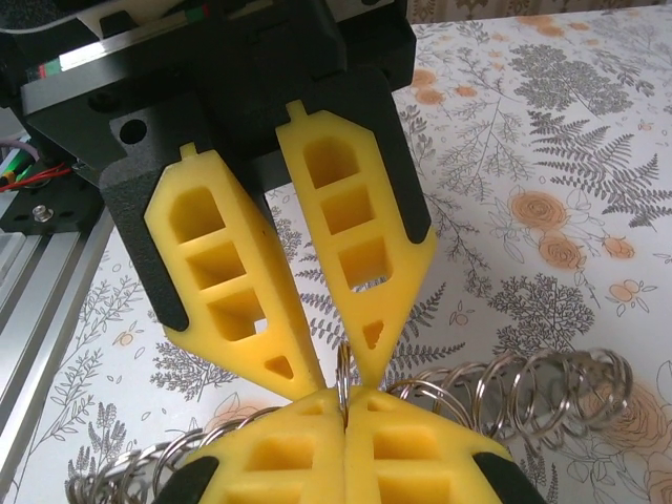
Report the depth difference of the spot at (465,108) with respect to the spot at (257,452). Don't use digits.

Three hundred twenty-eight millimetres.

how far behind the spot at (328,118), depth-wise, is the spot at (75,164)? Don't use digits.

Two hundred fifty millimetres.

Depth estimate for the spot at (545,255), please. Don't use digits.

Two hundred seventy-four millimetres.

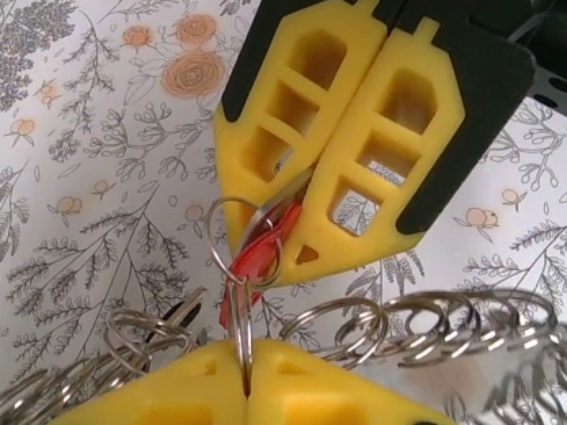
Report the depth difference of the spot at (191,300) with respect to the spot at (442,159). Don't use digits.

One hundred thirty-one millimetres.

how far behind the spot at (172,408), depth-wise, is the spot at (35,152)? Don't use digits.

Two hundred fifteen millimetres.

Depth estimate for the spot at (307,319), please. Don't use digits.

Two hundred twenty-six millimetres.

